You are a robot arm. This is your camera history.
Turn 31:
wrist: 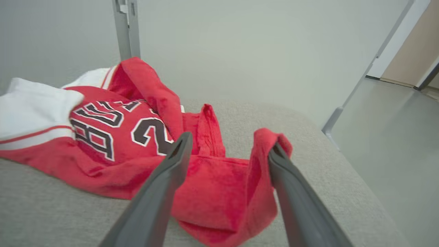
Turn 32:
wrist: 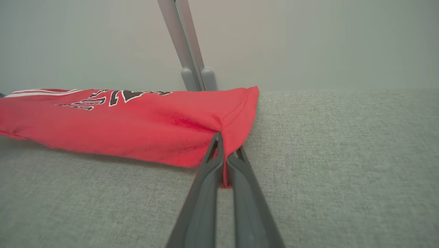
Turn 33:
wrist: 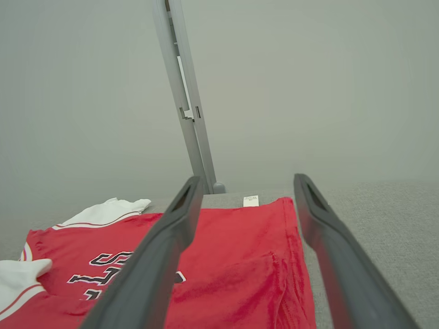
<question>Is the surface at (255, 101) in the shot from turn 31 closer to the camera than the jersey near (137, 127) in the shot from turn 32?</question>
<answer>Nope.</answer>
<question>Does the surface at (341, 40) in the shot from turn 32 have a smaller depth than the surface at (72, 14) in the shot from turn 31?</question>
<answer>Yep.</answer>
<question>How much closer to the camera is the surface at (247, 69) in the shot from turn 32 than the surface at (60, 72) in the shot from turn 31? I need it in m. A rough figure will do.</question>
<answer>0.15m.</answer>
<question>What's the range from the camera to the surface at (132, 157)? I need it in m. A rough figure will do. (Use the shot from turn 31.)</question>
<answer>0.19m.</answer>
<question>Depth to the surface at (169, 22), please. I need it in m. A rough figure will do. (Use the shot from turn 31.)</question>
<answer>0.57m.</answer>
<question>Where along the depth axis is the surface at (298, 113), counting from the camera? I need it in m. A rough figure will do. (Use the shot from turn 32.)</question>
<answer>0.19m.</answer>
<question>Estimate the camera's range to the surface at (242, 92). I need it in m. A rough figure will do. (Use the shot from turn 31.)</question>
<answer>0.75m.</answer>
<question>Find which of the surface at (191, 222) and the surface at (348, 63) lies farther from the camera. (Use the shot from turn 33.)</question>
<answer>The surface at (348, 63).</answer>
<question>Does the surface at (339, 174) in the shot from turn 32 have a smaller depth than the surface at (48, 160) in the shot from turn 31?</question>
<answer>Yep.</answer>
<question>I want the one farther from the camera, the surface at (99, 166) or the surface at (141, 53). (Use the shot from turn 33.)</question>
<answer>The surface at (99, 166).</answer>
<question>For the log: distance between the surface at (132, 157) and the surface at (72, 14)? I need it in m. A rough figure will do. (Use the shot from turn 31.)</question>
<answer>0.66m.</answer>
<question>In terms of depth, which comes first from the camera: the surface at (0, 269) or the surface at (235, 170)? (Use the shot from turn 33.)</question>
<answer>The surface at (0, 269).</answer>
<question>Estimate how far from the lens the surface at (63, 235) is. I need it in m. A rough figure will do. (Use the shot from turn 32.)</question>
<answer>0.12m.</answer>
